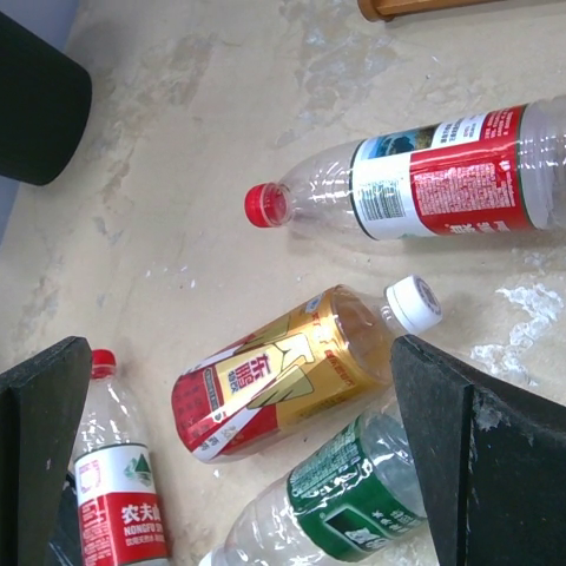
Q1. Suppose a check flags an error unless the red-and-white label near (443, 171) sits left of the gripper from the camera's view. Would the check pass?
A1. no

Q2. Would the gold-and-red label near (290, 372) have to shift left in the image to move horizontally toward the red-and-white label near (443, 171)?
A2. no

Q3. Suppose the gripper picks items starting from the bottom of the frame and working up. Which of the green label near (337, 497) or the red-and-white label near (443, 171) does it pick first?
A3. the green label

